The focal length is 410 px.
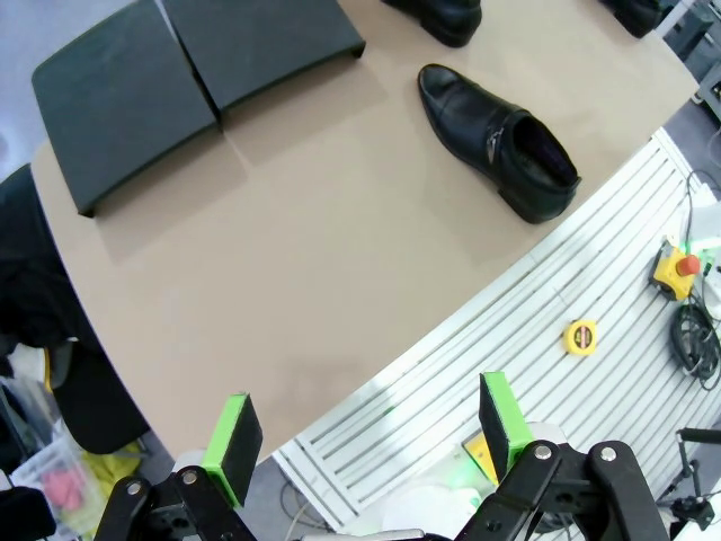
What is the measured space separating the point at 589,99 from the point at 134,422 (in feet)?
4.134

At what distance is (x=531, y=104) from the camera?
55.9cm

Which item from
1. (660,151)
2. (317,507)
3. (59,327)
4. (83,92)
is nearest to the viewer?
(83,92)

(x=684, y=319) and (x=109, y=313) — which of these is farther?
(x=684, y=319)

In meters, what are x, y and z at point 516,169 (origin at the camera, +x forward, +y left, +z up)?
(0.450, -0.182, 0.127)

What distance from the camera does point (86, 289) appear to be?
1.527ft

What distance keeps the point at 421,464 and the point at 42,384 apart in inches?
60.25

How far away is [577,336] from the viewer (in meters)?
0.627

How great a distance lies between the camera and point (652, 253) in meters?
0.678

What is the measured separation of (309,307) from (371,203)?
0.497ft

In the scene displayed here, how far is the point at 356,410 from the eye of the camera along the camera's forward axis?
60.3cm

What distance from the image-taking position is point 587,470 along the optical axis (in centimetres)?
8.5

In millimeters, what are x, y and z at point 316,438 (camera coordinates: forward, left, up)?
(592, 72, -249)

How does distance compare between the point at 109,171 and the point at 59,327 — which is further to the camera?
the point at 59,327

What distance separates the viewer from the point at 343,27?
0.476m

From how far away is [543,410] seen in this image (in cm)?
61.6

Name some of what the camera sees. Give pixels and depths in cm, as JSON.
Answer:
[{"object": "emergency-stop box", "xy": [676, 272], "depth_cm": 60.8}, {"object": "stand", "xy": [125, 95], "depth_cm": 42.6}, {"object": "yellow tape measure", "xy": [582, 334], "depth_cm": 62.0}]

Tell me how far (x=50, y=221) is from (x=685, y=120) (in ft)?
8.954
